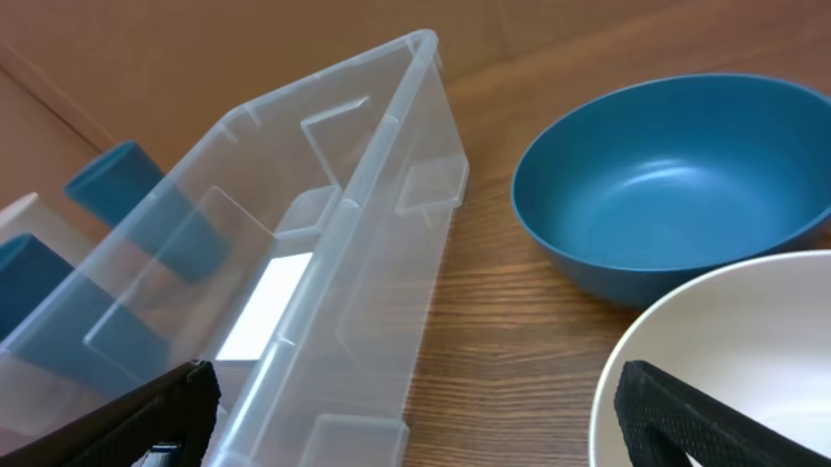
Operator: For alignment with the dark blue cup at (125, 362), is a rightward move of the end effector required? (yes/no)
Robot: no
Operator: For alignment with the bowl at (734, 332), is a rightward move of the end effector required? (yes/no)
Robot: yes
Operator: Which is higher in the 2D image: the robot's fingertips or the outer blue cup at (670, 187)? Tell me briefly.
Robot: The outer blue cup at (670, 187) is higher in the 2D image.
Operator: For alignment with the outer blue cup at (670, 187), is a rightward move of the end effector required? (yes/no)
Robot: yes
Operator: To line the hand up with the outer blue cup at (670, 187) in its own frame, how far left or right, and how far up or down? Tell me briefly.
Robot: It's 0.179 meters right and 0.022 meters down.
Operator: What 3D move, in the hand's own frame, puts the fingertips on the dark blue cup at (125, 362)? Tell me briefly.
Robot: Go 0.237 meters left, 0.169 meters down and 0.194 meters forward.
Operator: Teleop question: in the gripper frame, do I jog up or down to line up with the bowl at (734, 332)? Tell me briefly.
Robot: Move the gripper down.
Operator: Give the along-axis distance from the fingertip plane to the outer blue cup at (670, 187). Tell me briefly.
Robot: Estimated 0.208 meters.
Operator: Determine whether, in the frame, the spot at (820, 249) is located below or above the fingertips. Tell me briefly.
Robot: The spot at (820, 249) appears above the fingertips in the frame.
